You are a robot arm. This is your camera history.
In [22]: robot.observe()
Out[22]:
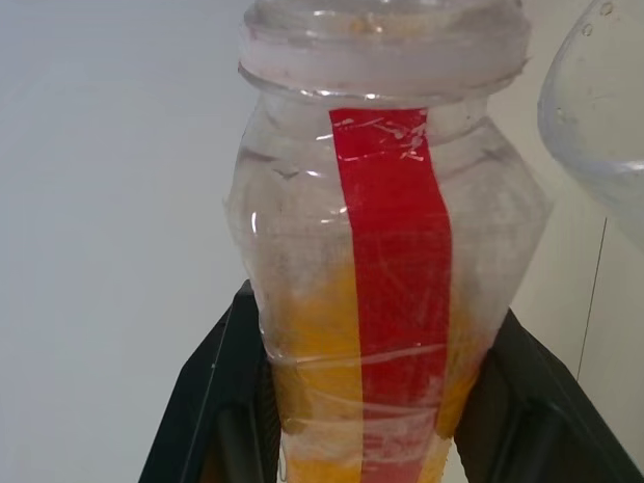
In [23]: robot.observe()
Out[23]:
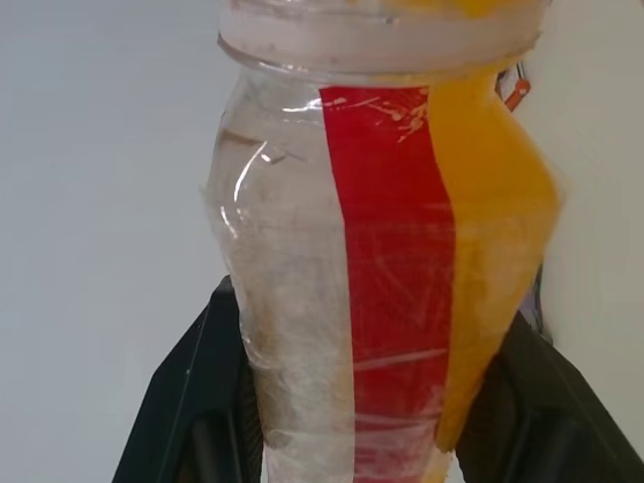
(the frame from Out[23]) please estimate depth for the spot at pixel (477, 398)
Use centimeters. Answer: 7.0 cm
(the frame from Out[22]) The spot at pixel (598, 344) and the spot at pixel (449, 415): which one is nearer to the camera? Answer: The spot at pixel (449, 415)
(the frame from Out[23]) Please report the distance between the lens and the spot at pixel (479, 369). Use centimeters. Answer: 6.6 cm
